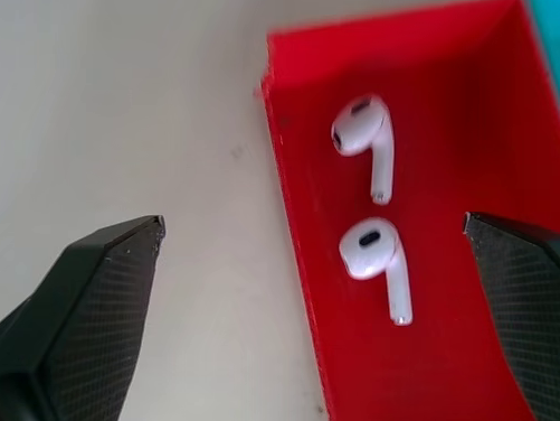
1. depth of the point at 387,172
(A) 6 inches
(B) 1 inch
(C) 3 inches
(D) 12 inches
A
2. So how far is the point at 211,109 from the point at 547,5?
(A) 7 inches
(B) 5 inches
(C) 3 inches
B
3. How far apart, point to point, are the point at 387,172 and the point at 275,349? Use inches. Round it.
3 inches.
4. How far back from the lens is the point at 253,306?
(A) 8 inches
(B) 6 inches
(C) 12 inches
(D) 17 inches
B
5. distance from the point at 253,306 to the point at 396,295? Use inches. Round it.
2 inches.
